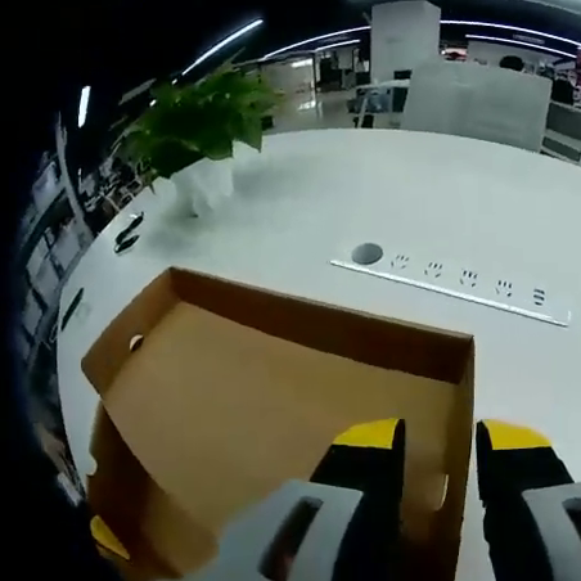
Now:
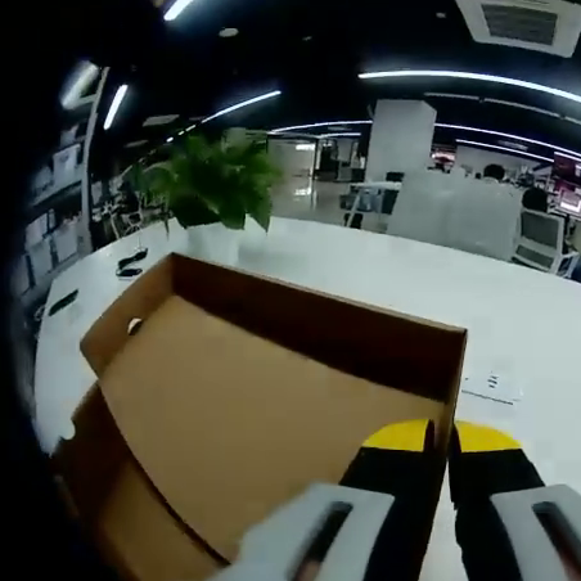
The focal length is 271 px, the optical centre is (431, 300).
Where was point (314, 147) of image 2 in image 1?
[311, 61]
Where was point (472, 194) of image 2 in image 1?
[492, 82]
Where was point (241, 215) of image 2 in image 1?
[227, 143]
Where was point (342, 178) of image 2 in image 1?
[347, 84]
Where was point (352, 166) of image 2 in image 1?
[356, 71]
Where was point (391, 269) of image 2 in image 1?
[409, 166]
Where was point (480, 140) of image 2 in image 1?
[493, 35]
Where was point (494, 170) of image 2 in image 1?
[511, 61]
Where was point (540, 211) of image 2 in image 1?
[566, 104]
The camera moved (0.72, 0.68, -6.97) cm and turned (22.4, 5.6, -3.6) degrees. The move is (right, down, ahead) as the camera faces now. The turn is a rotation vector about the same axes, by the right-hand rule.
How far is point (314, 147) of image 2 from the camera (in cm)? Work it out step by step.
In image 1: (311, 61)
Lens distortion: too large to triangulate
Depth ≈ 461.6 cm
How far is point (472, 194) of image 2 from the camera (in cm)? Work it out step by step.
In image 1: (492, 82)
Lens distortion: too large to triangulate
Depth ≈ 91.7 cm
